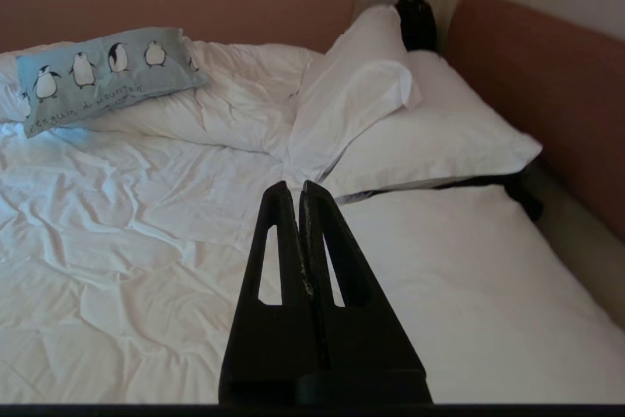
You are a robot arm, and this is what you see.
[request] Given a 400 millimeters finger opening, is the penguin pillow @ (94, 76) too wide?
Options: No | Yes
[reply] No
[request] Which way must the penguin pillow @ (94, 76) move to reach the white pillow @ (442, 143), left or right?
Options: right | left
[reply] right
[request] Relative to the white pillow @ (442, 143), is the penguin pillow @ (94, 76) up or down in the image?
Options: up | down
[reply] up
